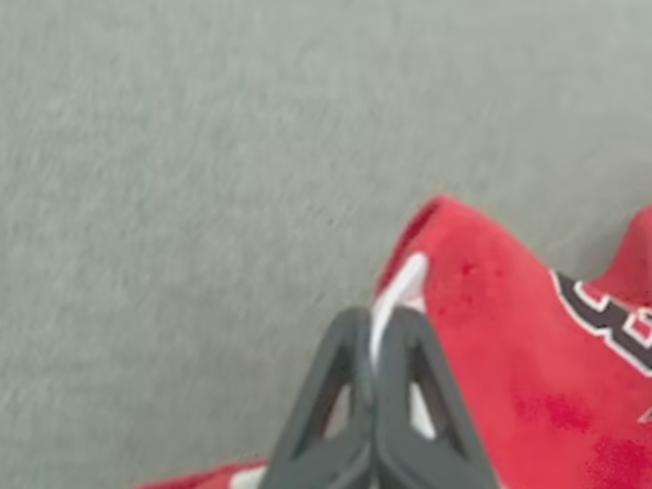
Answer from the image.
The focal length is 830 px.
(1) Can you tell how far the spot at pixel 124,132 is from the camera, in mm?
Solution: Somewhere near 201 millimetres.
(2) How far does the camera sit from the spot at pixel 285,374, in mm?
Solution: 182 millimetres or so.
(3) I need to know which is nearer the camera, the spot at pixel 254,205 or the spot at pixel 442,21.
Solution: The closer one is the spot at pixel 254,205.
(4) Using depth, how far is the spot at pixel 41,317 from the spot at pixel 285,374, in mm?
Solution: 52 millimetres or so.
